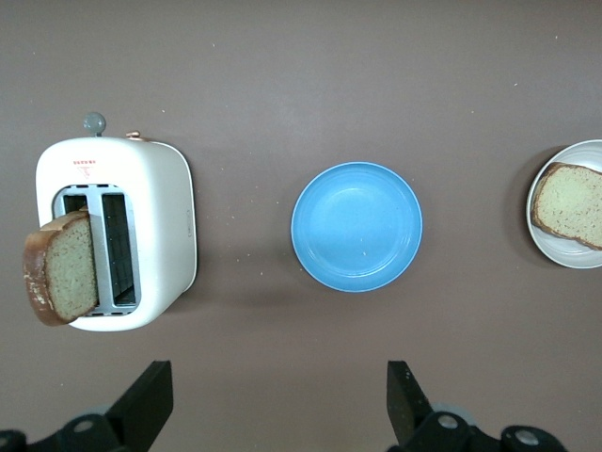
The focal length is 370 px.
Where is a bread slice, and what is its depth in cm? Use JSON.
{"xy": [59, 273], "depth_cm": 35.3}
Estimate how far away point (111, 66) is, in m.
0.527
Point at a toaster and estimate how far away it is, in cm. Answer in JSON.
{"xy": [133, 181], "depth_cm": 39.5}
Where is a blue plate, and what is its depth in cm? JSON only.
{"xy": [356, 225], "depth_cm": 56.6}
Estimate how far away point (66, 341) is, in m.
0.591
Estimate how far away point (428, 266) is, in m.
0.586
